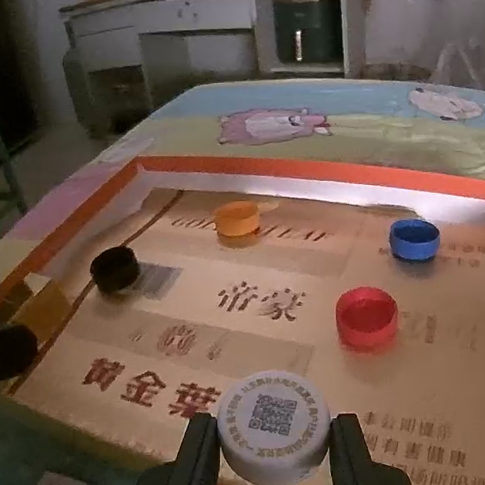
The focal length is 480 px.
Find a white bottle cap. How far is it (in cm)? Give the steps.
Pixel: (273, 428)
Edges: (220, 437), (331, 421)
Size in pixels = sqrt((331 - 220)^2 + (437 - 421)^2) = 112 px
True size ≈ 2.8 cm
Distance from the camera = focal length * true size / size in pixels = 480 * 2.8 / 112 = 12.0 cm
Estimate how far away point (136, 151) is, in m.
0.457
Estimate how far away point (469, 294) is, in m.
0.246
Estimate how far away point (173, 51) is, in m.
1.816
